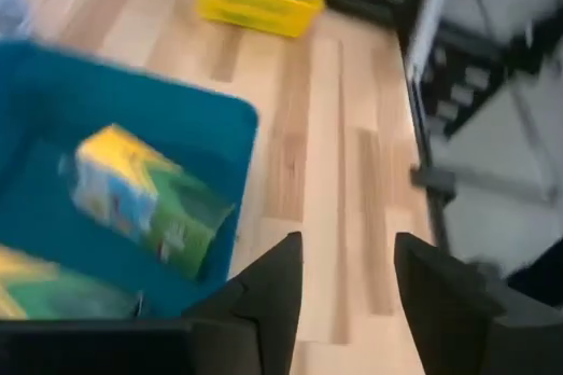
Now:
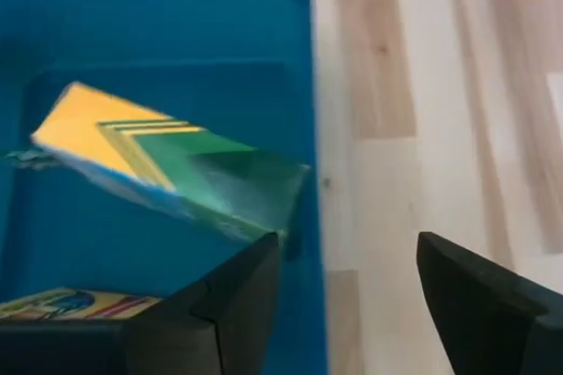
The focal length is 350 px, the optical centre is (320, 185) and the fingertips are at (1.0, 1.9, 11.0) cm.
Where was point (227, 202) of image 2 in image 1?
[188, 210]
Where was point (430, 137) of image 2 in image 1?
[310, 225]
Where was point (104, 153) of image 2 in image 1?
[124, 167]
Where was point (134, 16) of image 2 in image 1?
[138, 103]
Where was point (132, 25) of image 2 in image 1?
[135, 108]
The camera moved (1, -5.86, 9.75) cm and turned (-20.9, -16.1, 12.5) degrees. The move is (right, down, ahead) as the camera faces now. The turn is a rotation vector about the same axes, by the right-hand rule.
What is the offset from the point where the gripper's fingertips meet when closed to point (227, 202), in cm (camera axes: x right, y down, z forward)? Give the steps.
Match in image 1: (188, 210)
Lens distortion: small
Without the rotation = (188, 210) rotated by (20.9, 16.1, -12.5) degrees = (284, 99)
Parallax in y = 99 − 202 = -103 px
Pixels from centre = 99 − 185 = -86 px
Depth = (focal length × move down − pixels from centre × move ahead) ÷ parallax = (350 × (-5.86) − (-86) × 9.75) ÷ (-103) = (-2051 − (-838.5)) ÷ (-103) = -1212.5 ÷ (-103) = 11.8 cm
Right of the camera = (x − centre x) × depth ÷ focal length = (227 − 320) × 11.8 ÷ 350 = -3.1 cm
Down from the camera = (y − centre y) × depth ÷ focal length = (202 − 185) × 11.8 ÷ 350 = 0.6 cm
Offset = (right, down, depth) − fingertips = (-3.1, 0.6, 11.8) − (1.0, 1.9, 11.0) = (-4.1, -1.3, 0.8) cm
Between the fingers? maybe
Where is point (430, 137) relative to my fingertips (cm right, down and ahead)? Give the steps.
Match in image 1: (310, 225)
Lens distortion: small
Without the rotation = (310, 225) rotated by (20.9, 16.1, -12.5) degrees = (407, 84)
Parallax in y = 84 − 137 = -53 px
Pixels from centre = 84 − 185 = -101 px
Depth = (focal length × move down − pixels from centre × move ahead) ÷ parallax = (350 × (-5.86) − (-101) × 9.75) ÷ (-53) = (-2051 − (-984.75)) ÷ (-53) = -1066.25 ÷ (-53) = 20.1 cm
Right of the camera = (x − centre x) × depth ÷ focal length = (430 − 320) × 20.1 ÷ 350 = 6.3 cm
Down from the camera = (y − centre y) × depth ÷ focal length = (137 − 185) × 20.1 ÷ 350 = -2.8 cm
Offset = (right, down, depth) − fingertips = (6.3, -2.8, 20.1) − (1.0, 1.9, 11.0) = (5.3, -4.7, 9.1) cm
Between the fingers? no
